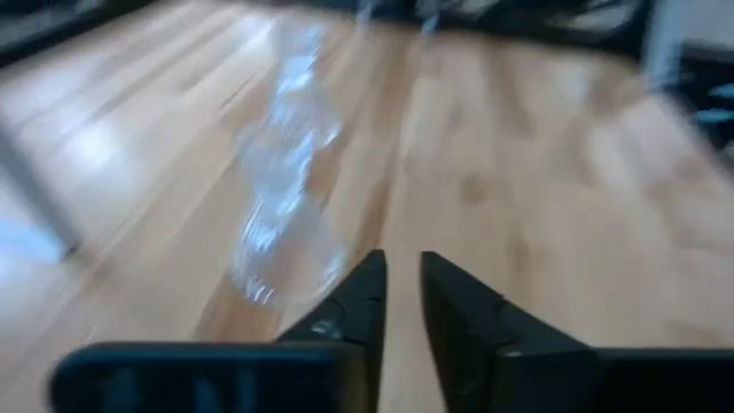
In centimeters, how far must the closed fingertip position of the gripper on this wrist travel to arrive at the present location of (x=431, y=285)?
2.2

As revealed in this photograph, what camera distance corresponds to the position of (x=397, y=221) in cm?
27.6

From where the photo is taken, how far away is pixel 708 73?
1.876 feet

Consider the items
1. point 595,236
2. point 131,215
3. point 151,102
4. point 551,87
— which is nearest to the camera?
point 131,215

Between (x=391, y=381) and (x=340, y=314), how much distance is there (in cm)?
14.3

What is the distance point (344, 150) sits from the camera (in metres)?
0.34

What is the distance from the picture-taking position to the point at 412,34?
58.0 centimetres

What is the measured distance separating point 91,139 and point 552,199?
0.40m

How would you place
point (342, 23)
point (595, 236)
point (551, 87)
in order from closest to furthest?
point (595, 236), point (551, 87), point (342, 23)

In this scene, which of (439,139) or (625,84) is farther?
(625,84)

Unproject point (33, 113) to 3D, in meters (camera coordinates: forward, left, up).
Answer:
(0.332, 0.303, 0.087)

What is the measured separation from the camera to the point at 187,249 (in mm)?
239

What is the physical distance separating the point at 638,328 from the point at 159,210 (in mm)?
326

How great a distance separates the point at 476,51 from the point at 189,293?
51.9 centimetres

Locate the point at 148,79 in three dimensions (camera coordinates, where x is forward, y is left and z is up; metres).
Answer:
(0.397, 0.238, 0.140)

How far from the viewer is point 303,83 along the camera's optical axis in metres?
0.42

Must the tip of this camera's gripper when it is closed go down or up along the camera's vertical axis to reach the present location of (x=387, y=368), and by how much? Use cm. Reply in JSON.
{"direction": "down", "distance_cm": 6.5}

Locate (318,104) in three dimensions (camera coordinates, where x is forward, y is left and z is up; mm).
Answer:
(391, 54, 110)

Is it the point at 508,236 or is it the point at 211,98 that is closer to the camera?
the point at 508,236

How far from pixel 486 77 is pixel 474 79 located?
0.02m

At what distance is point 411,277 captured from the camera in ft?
0.79

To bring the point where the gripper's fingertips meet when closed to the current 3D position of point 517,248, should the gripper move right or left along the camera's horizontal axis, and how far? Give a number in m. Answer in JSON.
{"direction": "right", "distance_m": 0.097}

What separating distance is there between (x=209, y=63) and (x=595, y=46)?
0.58m

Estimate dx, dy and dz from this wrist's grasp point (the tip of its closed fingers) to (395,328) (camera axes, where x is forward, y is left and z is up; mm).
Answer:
(104, -5, -49)

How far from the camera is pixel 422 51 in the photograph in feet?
1.75

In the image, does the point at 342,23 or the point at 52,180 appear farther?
the point at 342,23

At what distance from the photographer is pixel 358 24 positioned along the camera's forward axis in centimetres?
59.1
